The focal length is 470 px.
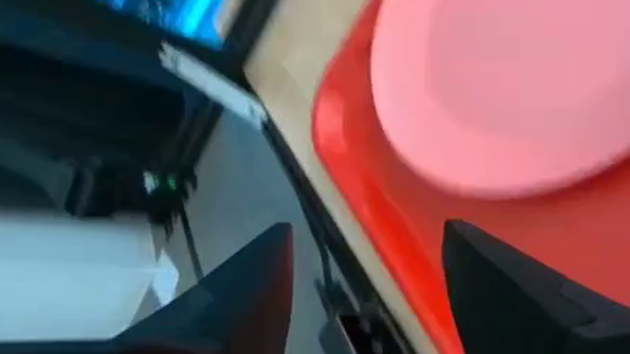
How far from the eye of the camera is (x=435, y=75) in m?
0.350

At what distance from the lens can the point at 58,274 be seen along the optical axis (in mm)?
2726

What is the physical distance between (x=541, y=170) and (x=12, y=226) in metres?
2.940

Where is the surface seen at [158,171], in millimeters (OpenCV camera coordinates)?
(-238, -8, 714)

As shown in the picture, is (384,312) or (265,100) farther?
(265,100)

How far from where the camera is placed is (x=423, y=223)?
0.327 m

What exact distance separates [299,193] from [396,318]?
173 mm

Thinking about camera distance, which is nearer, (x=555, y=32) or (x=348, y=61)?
(x=555, y=32)

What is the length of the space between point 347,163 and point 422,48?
0.112m

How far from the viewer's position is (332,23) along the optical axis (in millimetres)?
481

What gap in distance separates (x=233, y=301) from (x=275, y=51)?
1.735 feet

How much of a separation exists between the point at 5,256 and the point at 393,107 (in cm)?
279.6

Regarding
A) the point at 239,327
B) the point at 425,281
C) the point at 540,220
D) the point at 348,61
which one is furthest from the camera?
the point at 348,61

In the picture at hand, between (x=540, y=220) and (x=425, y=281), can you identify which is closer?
(x=540, y=220)

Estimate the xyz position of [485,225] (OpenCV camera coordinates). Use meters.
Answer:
(0.106, 0.030, 0.288)

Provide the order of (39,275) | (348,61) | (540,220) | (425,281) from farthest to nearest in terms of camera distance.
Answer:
(39,275) > (348,61) > (425,281) > (540,220)

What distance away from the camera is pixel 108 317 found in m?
3.091

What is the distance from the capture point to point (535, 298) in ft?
0.220

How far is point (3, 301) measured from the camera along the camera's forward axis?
2685mm

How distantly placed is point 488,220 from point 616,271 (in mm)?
76

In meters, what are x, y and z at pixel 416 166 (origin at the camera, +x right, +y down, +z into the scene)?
(0.069, -0.008, 0.317)

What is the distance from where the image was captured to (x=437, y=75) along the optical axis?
1.141 feet

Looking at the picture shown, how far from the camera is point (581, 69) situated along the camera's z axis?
259mm
